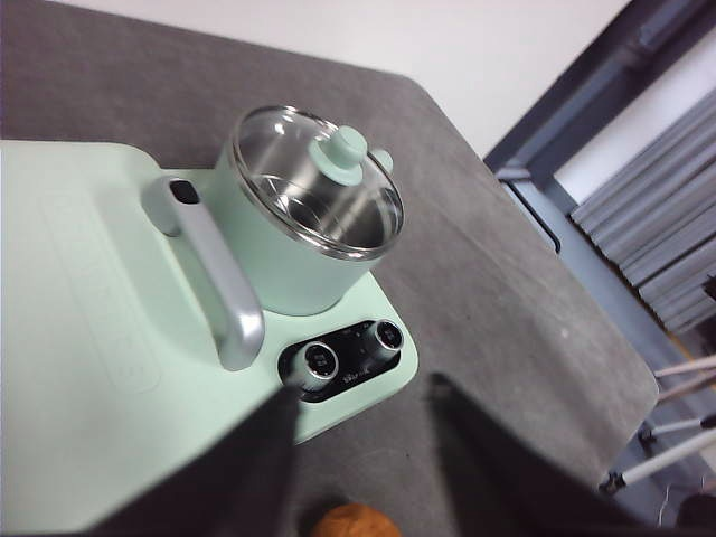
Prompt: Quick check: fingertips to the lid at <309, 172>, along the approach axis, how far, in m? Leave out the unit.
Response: 0.298

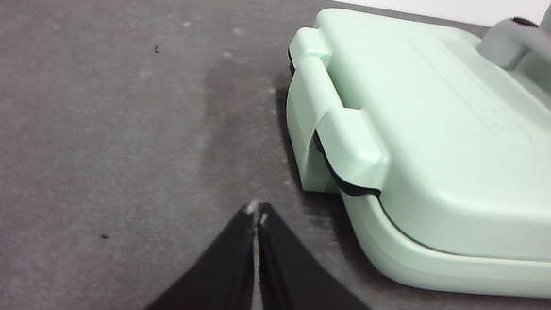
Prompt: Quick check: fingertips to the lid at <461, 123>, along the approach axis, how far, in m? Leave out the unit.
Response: 0.132

